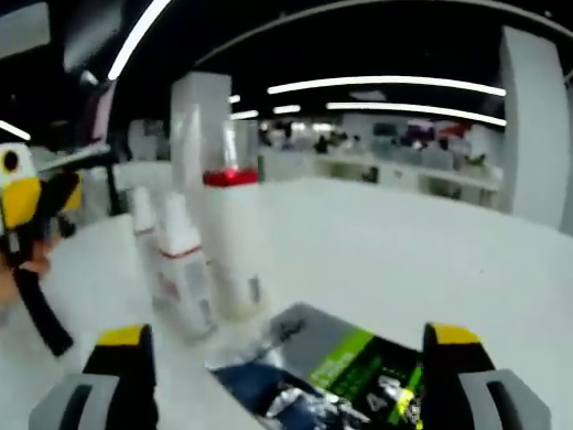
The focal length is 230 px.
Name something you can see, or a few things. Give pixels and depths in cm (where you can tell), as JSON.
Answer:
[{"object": "red collar", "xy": [231, 178], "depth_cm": 16.2}, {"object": "green band", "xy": [341, 362]}, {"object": "broad white desk", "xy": [402, 259], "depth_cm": 30.2}, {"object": "smaller white bottle", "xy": [177, 264], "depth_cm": 14.3}]

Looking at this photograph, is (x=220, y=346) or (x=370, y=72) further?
(x=370, y=72)

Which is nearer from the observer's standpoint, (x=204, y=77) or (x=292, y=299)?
(x=292, y=299)

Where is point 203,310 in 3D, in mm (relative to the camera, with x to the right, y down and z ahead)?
(-64, 73, 162)

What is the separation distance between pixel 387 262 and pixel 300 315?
0.158 metres

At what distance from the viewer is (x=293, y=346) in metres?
0.164

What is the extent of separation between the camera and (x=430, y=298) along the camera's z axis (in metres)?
0.212

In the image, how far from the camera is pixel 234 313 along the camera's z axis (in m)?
0.190

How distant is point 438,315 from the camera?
183 millimetres

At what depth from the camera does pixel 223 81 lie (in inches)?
167.14

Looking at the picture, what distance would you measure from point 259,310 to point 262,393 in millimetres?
90

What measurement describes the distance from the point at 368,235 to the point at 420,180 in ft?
6.453

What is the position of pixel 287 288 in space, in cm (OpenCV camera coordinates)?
(0.0, 8.0, 24.7)

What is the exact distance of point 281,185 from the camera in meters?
0.834

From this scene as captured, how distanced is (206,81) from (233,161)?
4.975 metres

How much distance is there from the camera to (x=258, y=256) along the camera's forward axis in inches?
7.54

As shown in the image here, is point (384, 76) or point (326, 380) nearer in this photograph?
point (326, 380)

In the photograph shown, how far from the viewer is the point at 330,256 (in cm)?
31.8
